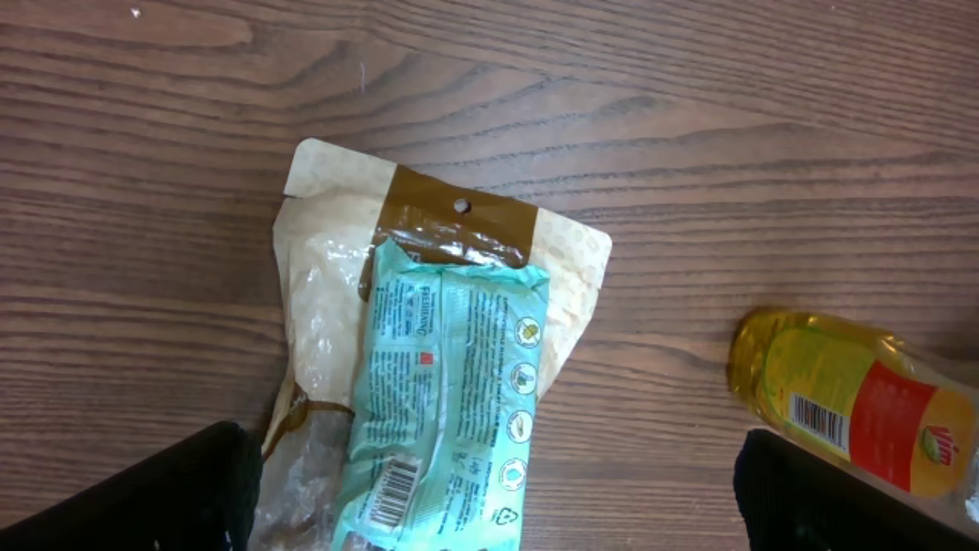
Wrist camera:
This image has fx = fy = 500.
If this photo were printed on thin paper, held up to a light and viewed from the back, on which side would the yellow bottle @ column 855, row 407 be: left or right? Left.
Suppose the yellow bottle @ column 855, row 407 and the beige pouch @ column 331, row 306 swapped positions. From the camera's view, which side of the yellow bottle @ column 855, row 407 would the beige pouch @ column 331, row 306 sit on, left or right? Right.
With the picture turned half a revolution, where would the gripper lie relative to the beige pouch @ column 331, row 306, left or right? Left.
